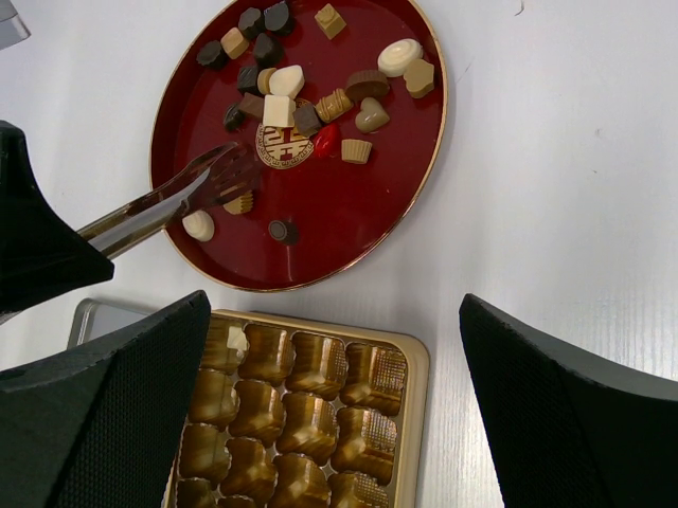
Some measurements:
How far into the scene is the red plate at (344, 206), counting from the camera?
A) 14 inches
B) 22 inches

A) 14 inches

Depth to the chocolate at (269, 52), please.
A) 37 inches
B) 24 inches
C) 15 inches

C) 15 inches

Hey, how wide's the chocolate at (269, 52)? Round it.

1 inch.

